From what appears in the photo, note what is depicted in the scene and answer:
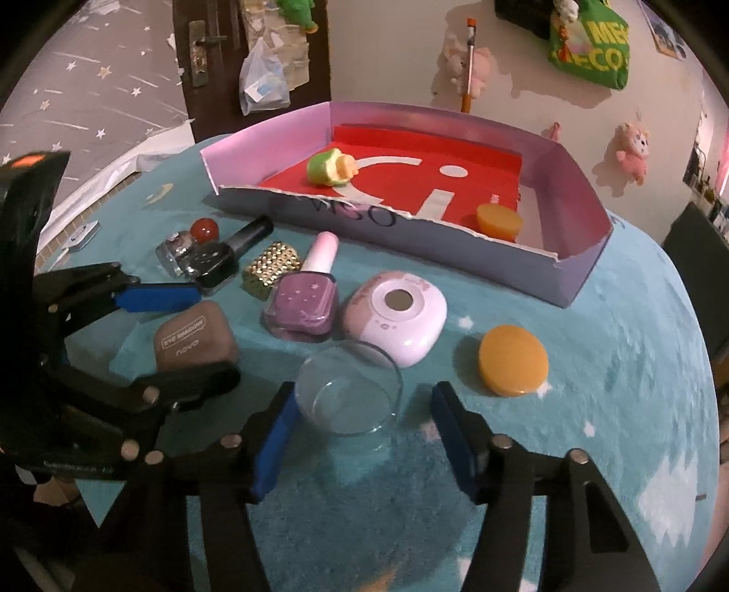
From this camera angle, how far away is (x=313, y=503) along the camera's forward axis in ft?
0.311

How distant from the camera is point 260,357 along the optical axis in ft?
0.457

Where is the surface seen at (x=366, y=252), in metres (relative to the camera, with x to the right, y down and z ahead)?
(0.001, -0.043, 0.188)

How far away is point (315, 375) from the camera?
9.7 cm

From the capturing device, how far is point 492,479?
63 millimetres

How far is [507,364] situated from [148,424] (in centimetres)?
15.4

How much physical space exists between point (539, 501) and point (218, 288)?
8.78 inches

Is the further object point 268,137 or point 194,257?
point 268,137

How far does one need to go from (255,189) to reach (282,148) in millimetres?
145

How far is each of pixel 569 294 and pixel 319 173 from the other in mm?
229

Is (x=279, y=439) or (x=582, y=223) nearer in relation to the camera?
(x=279, y=439)

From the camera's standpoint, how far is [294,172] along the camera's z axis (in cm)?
28.1

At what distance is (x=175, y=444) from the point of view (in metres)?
0.106

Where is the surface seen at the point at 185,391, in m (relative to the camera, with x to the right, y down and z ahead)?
(-0.077, 0.032, 0.099)

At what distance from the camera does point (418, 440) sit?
0.111 metres

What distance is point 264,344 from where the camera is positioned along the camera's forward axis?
145mm

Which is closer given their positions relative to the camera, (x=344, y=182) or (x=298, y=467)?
(x=298, y=467)

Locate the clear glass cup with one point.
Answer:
[349, 394]
